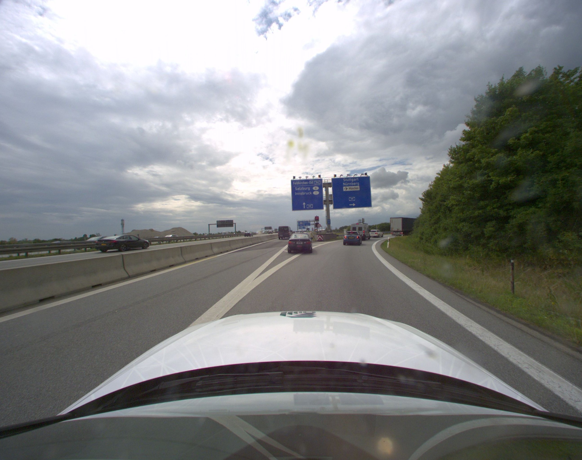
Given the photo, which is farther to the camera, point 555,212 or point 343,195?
point 343,195

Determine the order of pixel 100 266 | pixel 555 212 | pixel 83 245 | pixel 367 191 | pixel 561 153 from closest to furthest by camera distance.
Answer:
1. pixel 100 266
2. pixel 561 153
3. pixel 555 212
4. pixel 83 245
5. pixel 367 191

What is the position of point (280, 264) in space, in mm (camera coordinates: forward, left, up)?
(9904, 669, -1596)

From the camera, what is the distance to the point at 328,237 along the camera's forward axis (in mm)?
31917

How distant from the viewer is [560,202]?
784cm

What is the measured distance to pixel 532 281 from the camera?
691 cm

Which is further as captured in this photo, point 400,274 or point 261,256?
point 261,256

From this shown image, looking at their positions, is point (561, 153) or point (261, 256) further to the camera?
point (261, 256)

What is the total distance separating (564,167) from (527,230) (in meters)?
2.62

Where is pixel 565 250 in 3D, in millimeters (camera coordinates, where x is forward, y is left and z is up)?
(7287, -9034, -727)

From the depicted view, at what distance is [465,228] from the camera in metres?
11.4

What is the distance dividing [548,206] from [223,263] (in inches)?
523

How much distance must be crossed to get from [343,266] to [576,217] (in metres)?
8.56

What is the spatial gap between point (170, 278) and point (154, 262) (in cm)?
227

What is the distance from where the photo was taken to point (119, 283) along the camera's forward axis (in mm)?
6771

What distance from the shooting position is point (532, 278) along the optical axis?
24.0 ft

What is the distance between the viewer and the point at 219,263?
1062cm

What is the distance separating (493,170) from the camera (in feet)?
36.5

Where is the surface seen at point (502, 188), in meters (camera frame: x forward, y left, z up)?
(12.03, -11.44, 2.19)

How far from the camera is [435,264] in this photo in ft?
28.9

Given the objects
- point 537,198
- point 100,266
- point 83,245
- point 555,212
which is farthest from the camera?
point 83,245

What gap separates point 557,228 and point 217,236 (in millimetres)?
48341

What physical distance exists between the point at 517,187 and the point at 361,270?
32.6 feet
